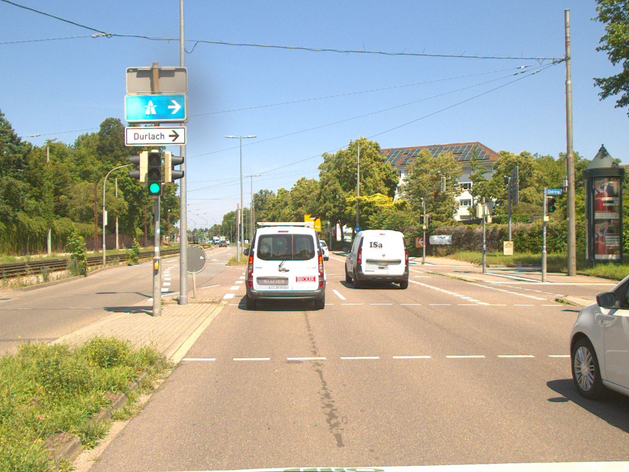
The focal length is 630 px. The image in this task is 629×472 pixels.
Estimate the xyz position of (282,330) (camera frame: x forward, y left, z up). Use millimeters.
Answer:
(10766, 541, -1521)

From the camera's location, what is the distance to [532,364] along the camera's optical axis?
777 cm

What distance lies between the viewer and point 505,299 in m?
16.4

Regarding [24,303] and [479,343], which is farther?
[24,303]

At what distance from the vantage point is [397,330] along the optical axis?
35.1 feet

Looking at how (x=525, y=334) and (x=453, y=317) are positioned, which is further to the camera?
(x=453, y=317)

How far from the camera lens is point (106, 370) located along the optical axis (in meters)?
6.06

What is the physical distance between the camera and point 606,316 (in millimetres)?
6059

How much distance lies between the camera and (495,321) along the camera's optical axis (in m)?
11.9

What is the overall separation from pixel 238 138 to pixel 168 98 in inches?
1361

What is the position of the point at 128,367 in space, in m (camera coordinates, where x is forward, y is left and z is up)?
(6.60, 1.94, -1.31)

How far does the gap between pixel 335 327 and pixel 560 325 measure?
13.2 feet

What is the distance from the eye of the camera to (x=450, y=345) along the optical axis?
9.15m

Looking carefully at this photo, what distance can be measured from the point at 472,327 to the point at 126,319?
247 inches

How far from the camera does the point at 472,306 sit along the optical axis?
14654 millimetres

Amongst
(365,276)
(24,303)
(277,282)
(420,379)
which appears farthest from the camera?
(365,276)

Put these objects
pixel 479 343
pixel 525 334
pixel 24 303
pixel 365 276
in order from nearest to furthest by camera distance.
pixel 479 343, pixel 525 334, pixel 24 303, pixel 365 276

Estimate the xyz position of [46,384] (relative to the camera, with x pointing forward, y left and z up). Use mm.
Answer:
(5433, 2309, -1217)

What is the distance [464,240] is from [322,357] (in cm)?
4187

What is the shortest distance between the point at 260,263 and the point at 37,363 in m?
6.93

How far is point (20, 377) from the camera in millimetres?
5975

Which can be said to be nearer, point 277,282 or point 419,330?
point 419,330

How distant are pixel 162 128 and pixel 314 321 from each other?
15.3 feet
